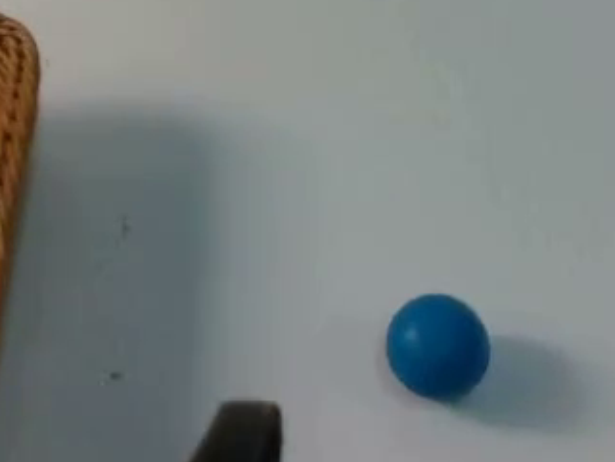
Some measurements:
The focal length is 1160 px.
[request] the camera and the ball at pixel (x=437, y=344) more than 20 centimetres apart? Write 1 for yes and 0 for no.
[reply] 1
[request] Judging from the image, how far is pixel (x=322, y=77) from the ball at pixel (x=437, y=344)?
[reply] 19.8 centimetres
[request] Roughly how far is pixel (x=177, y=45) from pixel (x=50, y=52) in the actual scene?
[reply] 6.7 centimetres
